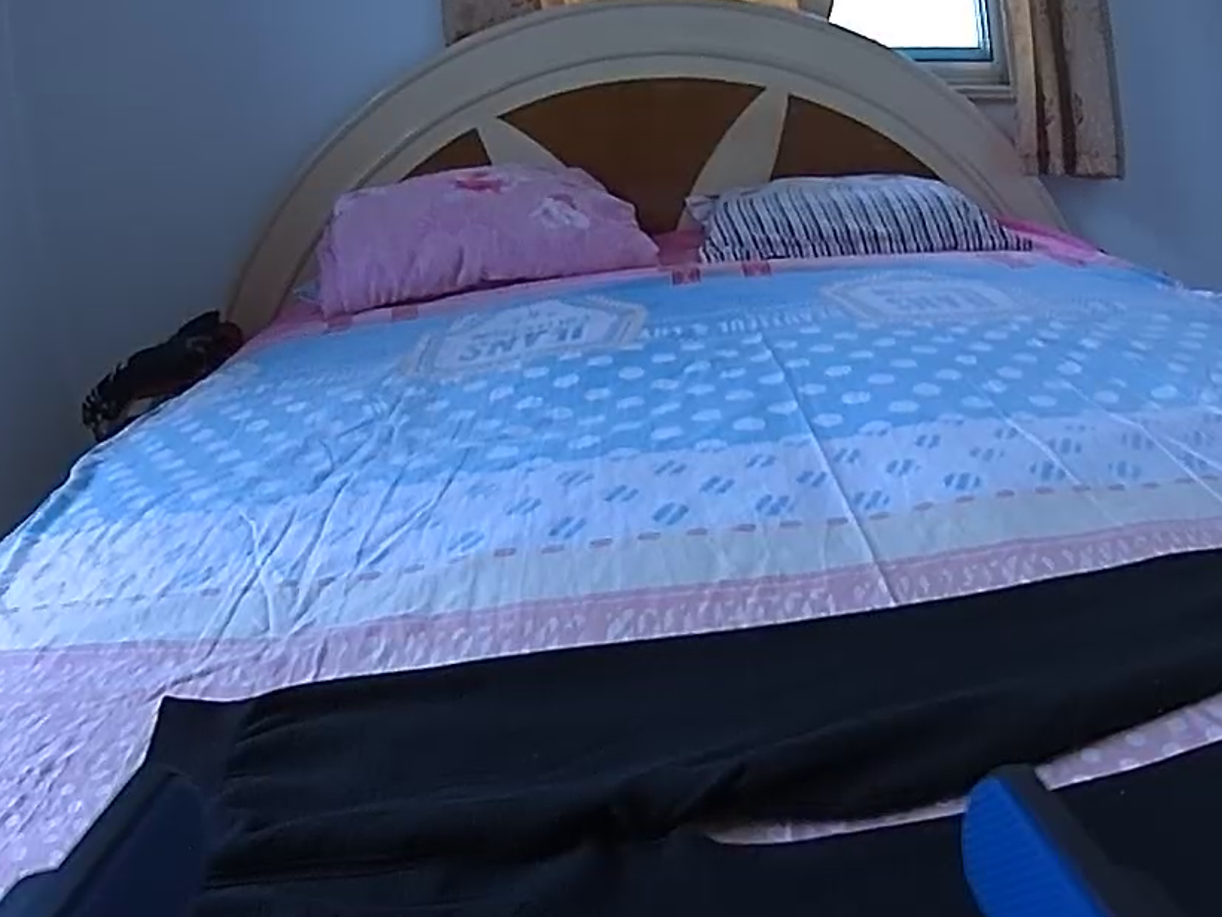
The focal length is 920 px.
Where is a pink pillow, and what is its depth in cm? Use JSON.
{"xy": [436, 234], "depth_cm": 145.8}
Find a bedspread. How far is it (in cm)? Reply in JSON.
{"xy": [569, 462], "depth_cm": 75.5}
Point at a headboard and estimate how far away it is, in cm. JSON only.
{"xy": [676, 98], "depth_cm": 174.2}
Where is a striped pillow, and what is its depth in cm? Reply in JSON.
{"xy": [800, 213], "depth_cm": 156.9}
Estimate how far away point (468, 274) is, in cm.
145.3
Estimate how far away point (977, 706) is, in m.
0.37
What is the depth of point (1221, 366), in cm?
79.6
